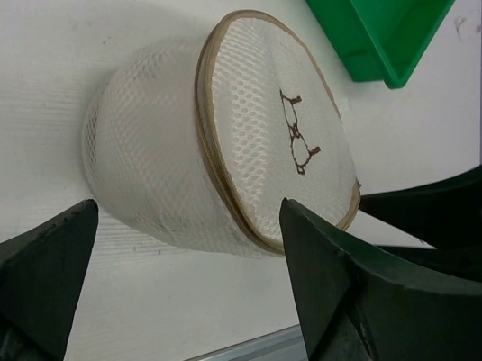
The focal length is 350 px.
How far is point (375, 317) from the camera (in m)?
0.070
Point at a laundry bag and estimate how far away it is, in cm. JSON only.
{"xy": [218, 126], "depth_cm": 17.9}
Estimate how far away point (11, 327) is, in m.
0.081
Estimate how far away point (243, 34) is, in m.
0.210
